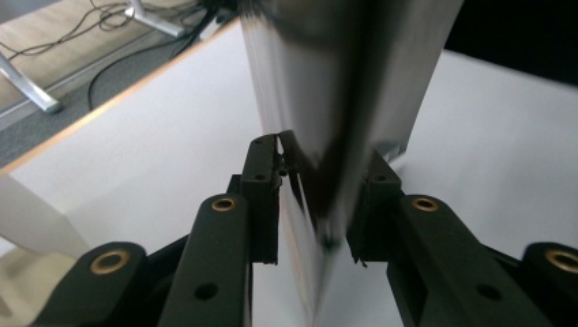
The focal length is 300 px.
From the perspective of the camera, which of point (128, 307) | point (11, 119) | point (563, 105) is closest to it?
point (128, 307)

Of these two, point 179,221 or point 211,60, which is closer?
point 179,221

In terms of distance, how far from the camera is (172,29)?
5.867 feet

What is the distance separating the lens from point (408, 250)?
72 millimetres

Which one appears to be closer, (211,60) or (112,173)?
(112,173)

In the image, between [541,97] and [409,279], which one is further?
[541,97]

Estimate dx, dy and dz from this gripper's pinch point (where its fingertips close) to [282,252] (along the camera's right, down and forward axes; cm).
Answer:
(-1.5, 7.6, 14.6)

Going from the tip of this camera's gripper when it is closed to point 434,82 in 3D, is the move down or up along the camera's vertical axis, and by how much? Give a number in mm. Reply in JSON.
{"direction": "up", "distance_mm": 109}

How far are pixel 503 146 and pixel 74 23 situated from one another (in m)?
2.430

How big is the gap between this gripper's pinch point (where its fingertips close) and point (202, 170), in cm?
22.9

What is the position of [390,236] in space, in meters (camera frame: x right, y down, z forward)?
(0.029, 0.021, 0.085)

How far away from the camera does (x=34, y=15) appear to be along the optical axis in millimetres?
1972

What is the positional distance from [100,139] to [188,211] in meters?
0.162

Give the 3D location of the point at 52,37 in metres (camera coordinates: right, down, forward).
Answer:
(-1.450, -0.775, 1.799)

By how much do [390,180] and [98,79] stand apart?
1.825 meters

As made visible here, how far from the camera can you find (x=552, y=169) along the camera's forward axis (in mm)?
301

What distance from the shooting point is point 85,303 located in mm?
51

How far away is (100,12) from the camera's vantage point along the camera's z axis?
1964 millimetres

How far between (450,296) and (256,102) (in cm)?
34.5

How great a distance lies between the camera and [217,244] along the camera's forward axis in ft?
0.207

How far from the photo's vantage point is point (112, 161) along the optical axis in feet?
1.079

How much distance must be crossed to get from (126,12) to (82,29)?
0.939 ft

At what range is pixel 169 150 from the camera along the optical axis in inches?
13.17

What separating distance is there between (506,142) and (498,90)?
0.091 m

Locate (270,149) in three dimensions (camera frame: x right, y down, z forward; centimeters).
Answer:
(-0.7, -0.6, 11.2)

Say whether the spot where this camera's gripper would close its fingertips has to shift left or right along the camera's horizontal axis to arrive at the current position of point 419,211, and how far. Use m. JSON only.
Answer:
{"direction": "right", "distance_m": 0.023}

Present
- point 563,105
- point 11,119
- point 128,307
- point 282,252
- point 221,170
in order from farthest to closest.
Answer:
point 11,119 → point 563,105 → point 221,170 → point 282,252 → point 128,307
